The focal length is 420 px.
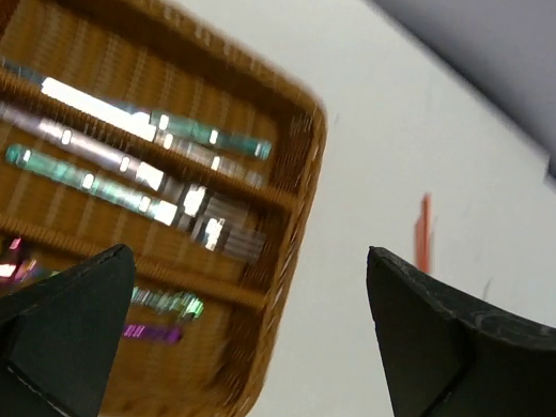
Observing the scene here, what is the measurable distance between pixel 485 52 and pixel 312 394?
502 millimetres

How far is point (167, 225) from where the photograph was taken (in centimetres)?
35.6

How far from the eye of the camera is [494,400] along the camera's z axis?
0.07 m

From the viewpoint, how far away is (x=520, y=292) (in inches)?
26.49

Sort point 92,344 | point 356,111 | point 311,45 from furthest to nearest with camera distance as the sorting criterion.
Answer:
point 356,111 > point 311,45 > point 92,344

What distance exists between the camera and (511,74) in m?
0.61

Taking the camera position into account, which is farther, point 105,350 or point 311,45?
point 311,45

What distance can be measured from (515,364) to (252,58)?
0.33m

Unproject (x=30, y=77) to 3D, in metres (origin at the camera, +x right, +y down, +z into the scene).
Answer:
(-0.184, -0.098, 0.304)

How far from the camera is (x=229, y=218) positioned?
15.00 inches

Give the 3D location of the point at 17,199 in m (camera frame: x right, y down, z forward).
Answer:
(-0.189, -0.007, 0.297)

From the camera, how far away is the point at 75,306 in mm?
102

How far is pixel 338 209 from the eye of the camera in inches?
18.61

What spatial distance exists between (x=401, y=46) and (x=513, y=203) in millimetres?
322

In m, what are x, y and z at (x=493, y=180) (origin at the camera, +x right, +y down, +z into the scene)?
(0.328, -0.043, 0.648)

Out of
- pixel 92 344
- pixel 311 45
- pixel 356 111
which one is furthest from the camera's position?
pixel 356 111

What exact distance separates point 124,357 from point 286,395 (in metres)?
0.17

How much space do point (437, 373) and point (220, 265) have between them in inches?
12.05

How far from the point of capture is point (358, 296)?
18.98 inches

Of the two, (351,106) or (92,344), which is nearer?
(92,344)

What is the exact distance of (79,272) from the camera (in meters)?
0.11

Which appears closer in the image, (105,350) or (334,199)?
(105,350)

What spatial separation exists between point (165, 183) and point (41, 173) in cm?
9.3
